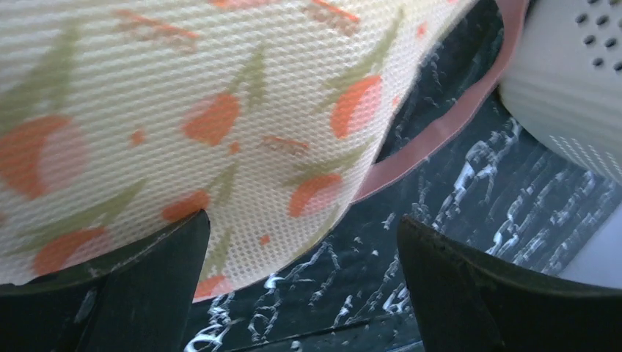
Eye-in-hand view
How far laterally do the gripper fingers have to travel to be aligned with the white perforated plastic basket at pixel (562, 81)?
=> right: 16.9 cm
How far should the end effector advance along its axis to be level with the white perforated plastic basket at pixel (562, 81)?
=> 10.0 cm
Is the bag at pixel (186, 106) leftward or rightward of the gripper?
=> left
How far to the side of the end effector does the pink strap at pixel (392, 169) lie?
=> right: 5.9 cm
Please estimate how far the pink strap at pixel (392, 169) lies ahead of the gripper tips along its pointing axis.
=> 6.0 cm
